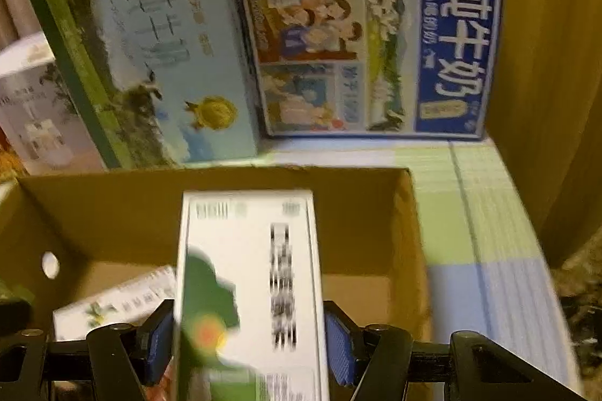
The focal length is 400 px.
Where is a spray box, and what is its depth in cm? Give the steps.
Pixel: (253, 303)
Edge pixels: (174, 307), (322, 304)
Size in pixels = sqrt((322 - 174)**2 + (307 - 304)**2) = 148 px
Actual size ~ 4.8 cm
Distance from the camera = focal length * actual size / size in pixels = 400 * 4.8 / 148 = 13.0 cm
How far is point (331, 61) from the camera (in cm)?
41.1
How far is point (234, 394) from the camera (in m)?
0.110
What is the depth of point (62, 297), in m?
0.381
